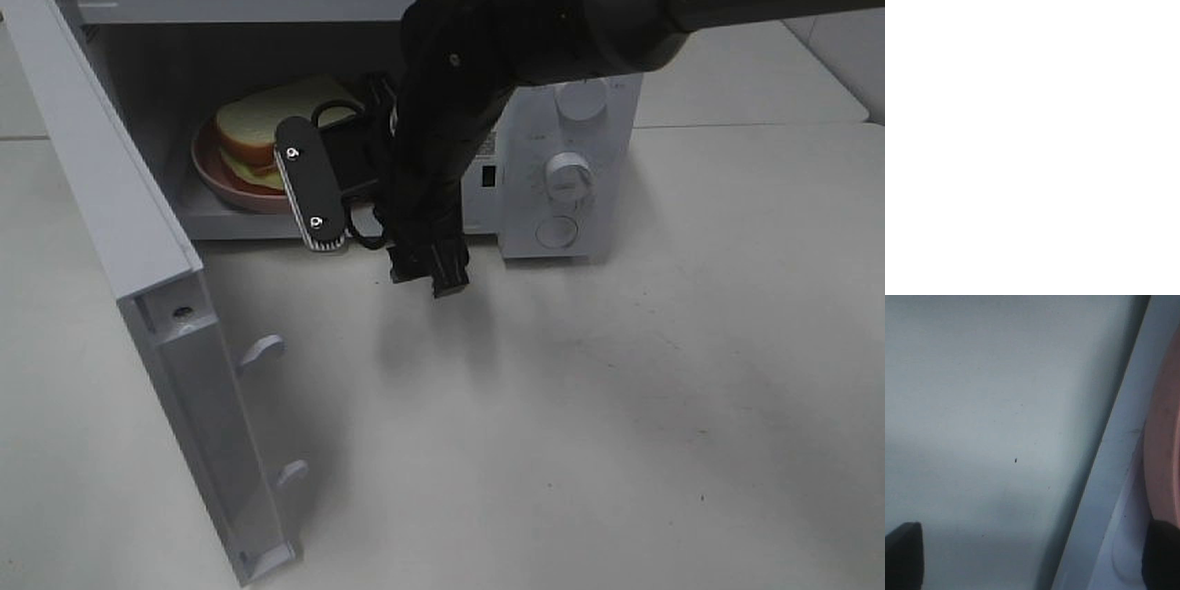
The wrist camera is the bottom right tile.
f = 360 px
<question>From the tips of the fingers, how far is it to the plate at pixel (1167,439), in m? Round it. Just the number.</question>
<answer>0.10</answer>
